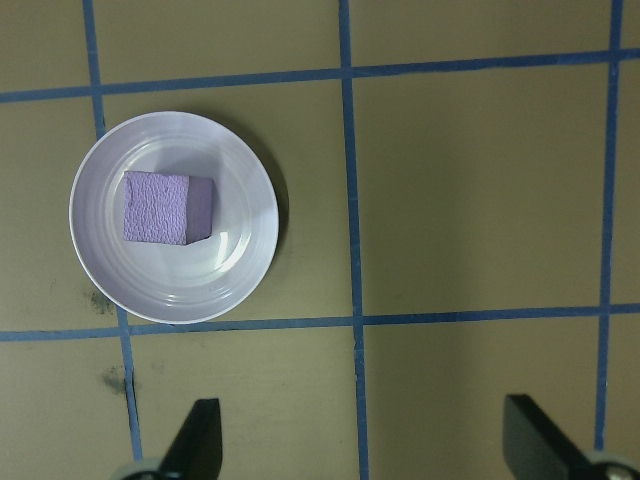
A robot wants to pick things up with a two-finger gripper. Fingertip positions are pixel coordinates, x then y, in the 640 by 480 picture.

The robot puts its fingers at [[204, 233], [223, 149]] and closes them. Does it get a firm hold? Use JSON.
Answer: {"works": false, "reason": "finger_hits_object"}

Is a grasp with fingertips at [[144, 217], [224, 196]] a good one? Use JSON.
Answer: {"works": false, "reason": "finger_hits_object"}

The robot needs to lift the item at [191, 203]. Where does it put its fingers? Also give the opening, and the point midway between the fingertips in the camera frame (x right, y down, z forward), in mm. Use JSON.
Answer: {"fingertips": [[164, 249], [172, 160]], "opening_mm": 82, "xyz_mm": [-143, -29, 421]}

